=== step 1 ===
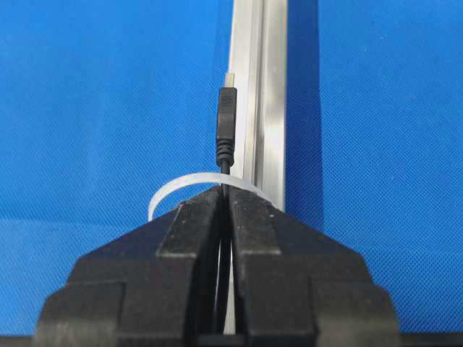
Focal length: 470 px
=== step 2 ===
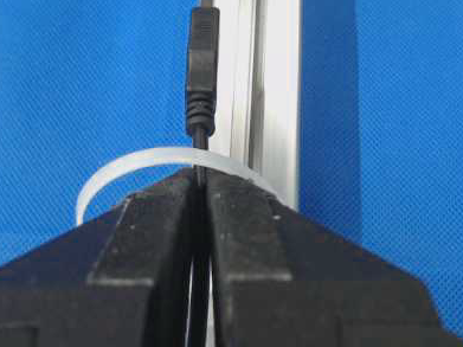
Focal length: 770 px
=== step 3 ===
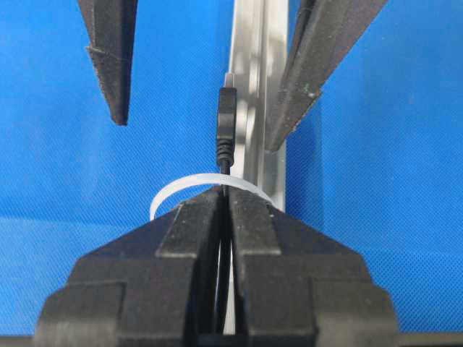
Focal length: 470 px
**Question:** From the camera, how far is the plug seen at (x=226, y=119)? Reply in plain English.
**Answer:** The plug seen at (x=226, y=119) sits about 17.2 centimeters away.

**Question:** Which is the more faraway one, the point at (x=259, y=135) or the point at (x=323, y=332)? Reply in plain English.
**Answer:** The point at (x=259, y=135) is deeper.

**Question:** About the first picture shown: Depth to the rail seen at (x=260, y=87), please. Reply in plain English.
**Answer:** Roughly 24.1 centimeters.

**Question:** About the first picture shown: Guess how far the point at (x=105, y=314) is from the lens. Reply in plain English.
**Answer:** That's 6.8 centimeters.

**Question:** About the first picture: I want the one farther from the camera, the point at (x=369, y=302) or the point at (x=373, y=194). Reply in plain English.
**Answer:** The more distant is the point at (x=373, y=194).

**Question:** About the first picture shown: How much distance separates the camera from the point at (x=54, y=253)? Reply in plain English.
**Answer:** The point at (x=54, y=253) sits about 22.3 centimeters away.

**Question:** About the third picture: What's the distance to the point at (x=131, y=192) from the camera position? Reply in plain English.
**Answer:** 23.9 centimeters or so.

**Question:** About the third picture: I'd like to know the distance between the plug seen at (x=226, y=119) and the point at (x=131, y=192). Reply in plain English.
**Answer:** approx 8.8 centimeters

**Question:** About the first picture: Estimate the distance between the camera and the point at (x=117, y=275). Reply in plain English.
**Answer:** Close to 7.6 centimeters.

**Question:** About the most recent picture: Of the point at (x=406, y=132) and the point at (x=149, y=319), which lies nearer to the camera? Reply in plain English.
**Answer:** That would be the point at (x=149, y=319).

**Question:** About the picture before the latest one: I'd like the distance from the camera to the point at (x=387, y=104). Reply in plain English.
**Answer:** The point at (x=387, y=104) sits about 25.5 centimeters away.

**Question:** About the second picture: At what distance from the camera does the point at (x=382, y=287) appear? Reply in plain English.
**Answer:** I'd estimate 8.3 centimeters.

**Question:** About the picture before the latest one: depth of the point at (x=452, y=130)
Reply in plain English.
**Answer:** It's 25.3 centimeters away.

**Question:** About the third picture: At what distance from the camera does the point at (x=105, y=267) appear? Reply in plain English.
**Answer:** The camera is 7.9 centimeters from the point at (x=105, y=267).

